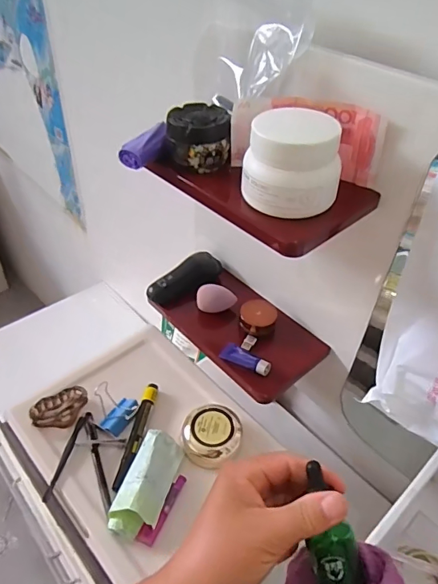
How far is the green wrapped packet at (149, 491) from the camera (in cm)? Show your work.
Endpoints: (171, 436), (121, 535)
True size ≈ 12.1 cm
Size in the image = sqrt((171 - 121)^2 + (535 - 436)^2) = 111 px
Focal length ≈ 450 px
Depth = focal length * true size / size in the image = 450 * 12.1 / 111 = 49.1 cm
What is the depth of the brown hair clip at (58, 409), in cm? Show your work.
Endpoints: (31, 421), (88, 397)
True size ≈ 7.6 cm
Size in the image = sqrt((88 - 31)^2 + (421 - 397)^2) = 62 px
Depth = focal length * true size / size in the image = 450 * 7.6 / 62 = 55.2 cm
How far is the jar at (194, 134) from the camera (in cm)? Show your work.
Endpoints: (198, 102), (198, 174)
True size ≈ 7.5 cm
Size in the image = 174 - 102 = 72 px
Depth = focal length * true size / size in the image = 450 * 7.5 / 72 = 46.9 cm
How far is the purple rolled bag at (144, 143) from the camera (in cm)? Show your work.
Endpoints: (118, 158), (166, 129)
True size ≈ 6.0 cm
Size in the image = sqrt((166 - 118)^2 + (158 - 129)^2) = 56 px
Depth = focal length * true size / size in the image = 450 * 6.0 / 56 = 48.2 cm
